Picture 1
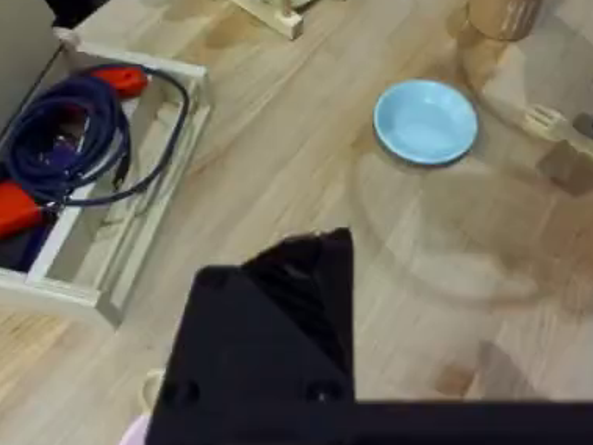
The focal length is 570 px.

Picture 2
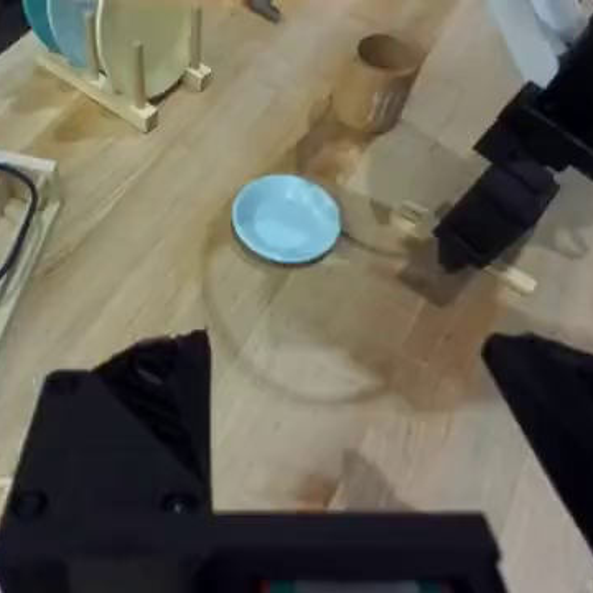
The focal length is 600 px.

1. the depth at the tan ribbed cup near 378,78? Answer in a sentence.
That's 45.3 centimetres.
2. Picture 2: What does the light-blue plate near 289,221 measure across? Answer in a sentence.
My estimate is 8.0 centimetres.
